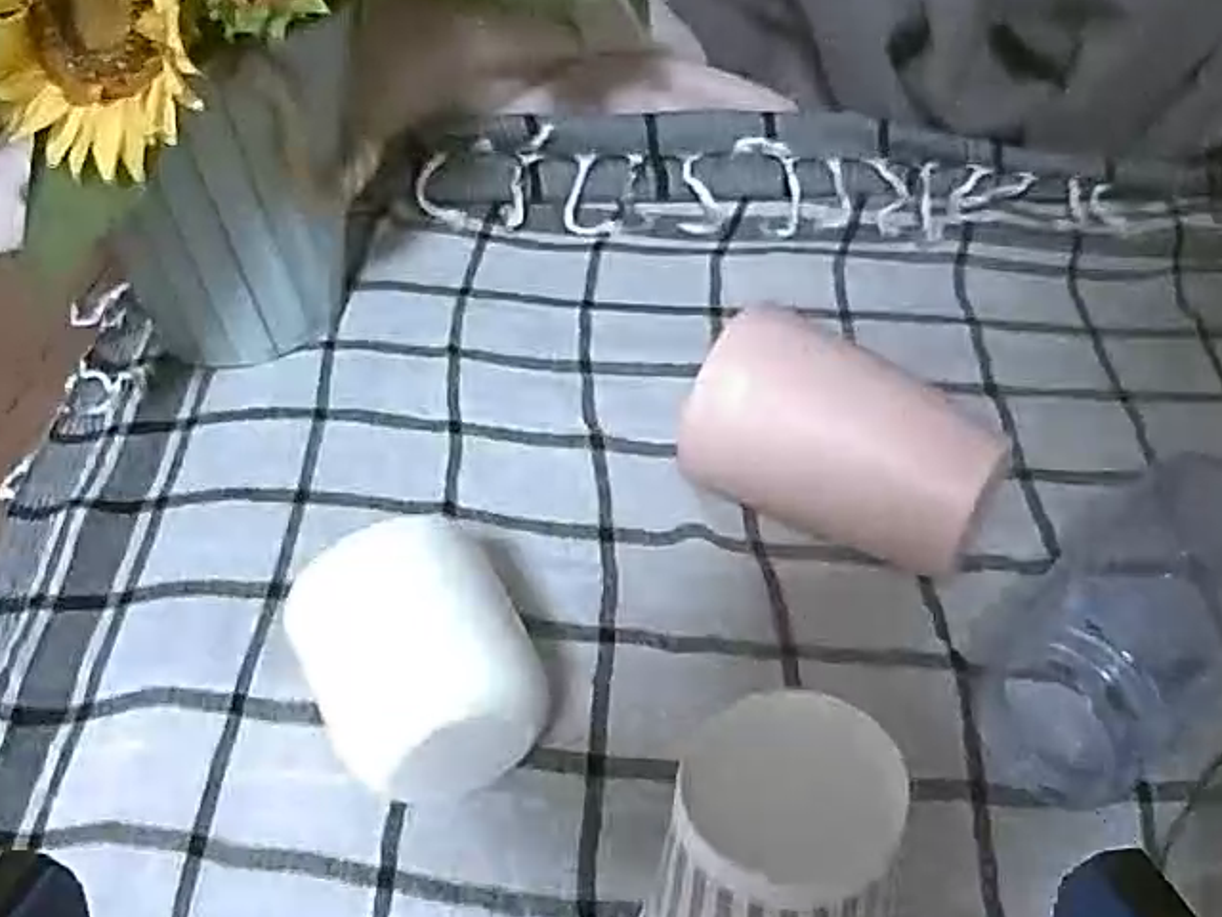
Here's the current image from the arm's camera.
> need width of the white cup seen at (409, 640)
Approximately 6.3 cm.
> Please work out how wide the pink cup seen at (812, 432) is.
Approximately 6.4 cm.
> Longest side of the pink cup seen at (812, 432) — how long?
Approximately 10.6 cm.
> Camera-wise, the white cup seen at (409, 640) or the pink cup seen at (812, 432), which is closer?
The white cup.
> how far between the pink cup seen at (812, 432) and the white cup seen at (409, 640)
Approximately 15.6 cm.
